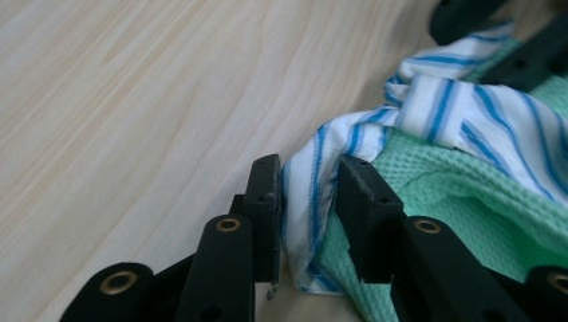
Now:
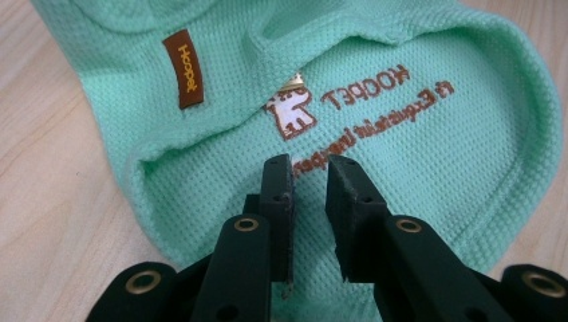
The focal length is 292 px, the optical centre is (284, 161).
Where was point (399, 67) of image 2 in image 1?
out of view
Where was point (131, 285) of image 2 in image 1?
on the gripper
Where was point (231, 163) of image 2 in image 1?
out of view
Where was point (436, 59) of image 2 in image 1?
out of view
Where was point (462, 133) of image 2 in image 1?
out of view
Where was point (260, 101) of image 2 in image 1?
out of view
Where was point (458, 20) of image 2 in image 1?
out of view
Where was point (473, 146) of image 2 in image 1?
out of view
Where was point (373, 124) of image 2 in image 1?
out of view
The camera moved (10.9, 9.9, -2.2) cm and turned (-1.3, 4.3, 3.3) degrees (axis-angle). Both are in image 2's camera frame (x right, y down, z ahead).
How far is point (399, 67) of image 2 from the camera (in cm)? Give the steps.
Same point in image 1: out of view, so can't triangulate
Estimated depth ~ 11.6 cm
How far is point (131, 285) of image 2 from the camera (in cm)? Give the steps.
Same point in image 1: it moves with the camera, so can't triangulate
Estimated depth ~ 5.6 cm
